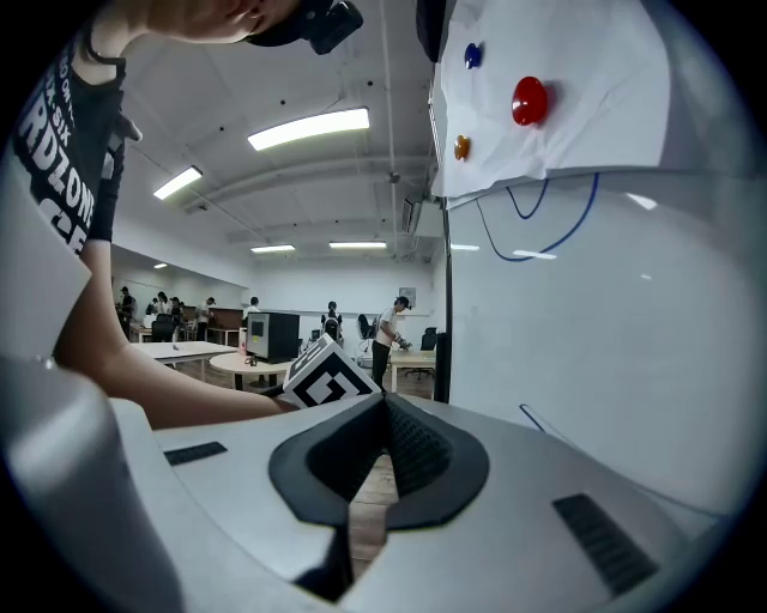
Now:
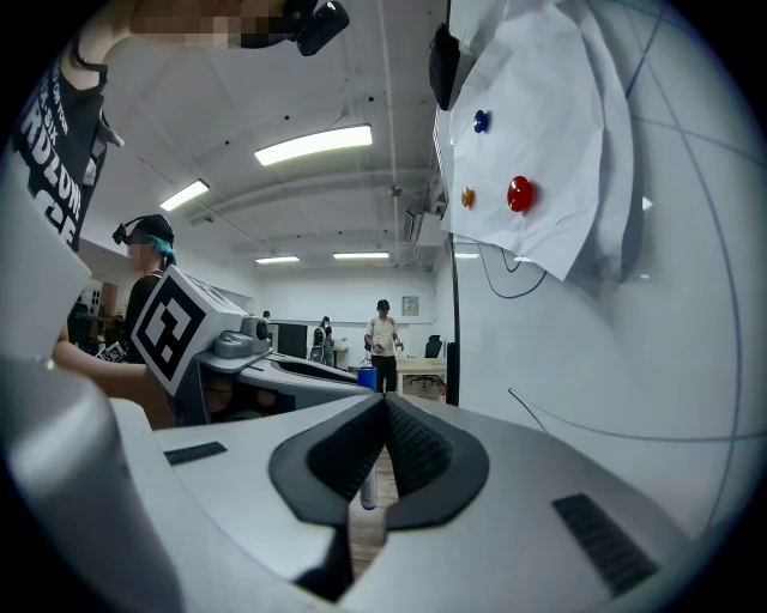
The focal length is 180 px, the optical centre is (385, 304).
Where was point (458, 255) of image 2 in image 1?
[452, 224]
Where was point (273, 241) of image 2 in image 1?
[269, 229]
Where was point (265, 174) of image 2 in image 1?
[260, 160]
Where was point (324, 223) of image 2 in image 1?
[320, 211]
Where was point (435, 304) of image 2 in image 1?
[433, 296]
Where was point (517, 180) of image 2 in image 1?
[523, 85]
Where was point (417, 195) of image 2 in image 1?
[416, 184]
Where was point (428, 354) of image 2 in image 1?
[424, 347]
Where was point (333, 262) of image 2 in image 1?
[330, 252]
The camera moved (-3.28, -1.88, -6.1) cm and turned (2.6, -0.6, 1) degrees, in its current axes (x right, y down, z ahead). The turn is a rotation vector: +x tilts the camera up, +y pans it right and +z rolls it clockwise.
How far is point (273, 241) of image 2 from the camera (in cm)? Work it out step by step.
Same point in image 1: (269, 229)
Lens distortion: too large to triangulate
Depth by eye ≈ 414.6 cm
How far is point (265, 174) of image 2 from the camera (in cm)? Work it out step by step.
Same point in image 1: (260, 160)
Lens distortion: too large to triangulate
Depth by eye ≈ 218.5 cm
